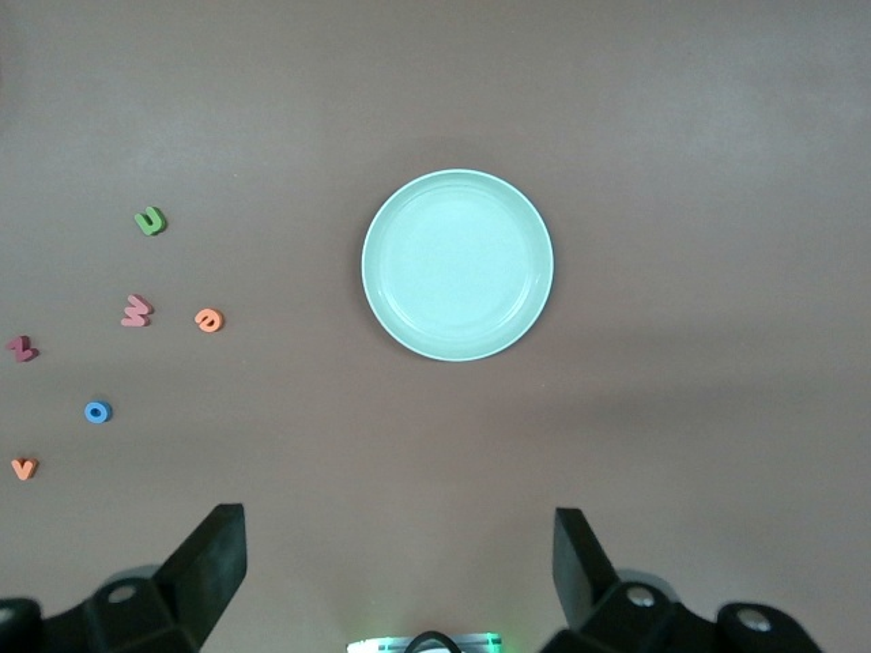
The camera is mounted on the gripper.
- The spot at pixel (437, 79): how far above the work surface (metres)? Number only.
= 0.000
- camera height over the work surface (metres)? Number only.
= 0.569
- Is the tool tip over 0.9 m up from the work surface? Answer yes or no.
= no
